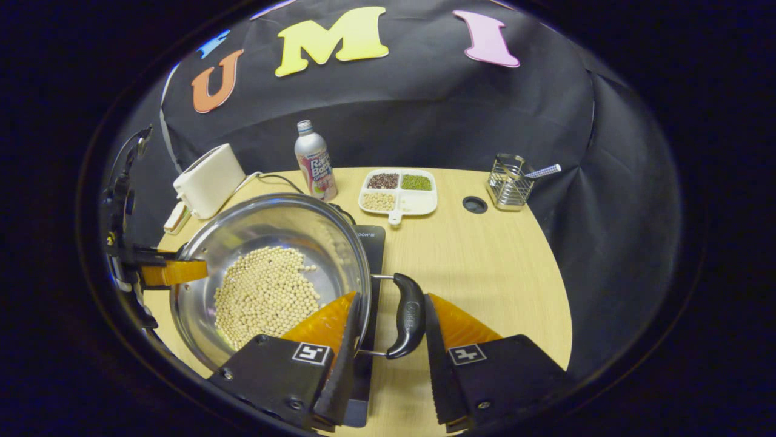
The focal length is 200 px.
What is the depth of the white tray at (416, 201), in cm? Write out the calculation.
Physical size ≈ 16.2 cm
Opposite edges: (359, 195), (437, 198)
Apparent size = sqrt((437 - 359)^2 + (198 - 195)^2) = 78 px
Distance = focal length * physical size / apparent size = 200 * 16.2 / 78 = 41.5 cm
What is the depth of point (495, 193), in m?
0.360
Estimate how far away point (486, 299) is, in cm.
23.3
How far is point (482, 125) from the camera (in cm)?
45.8
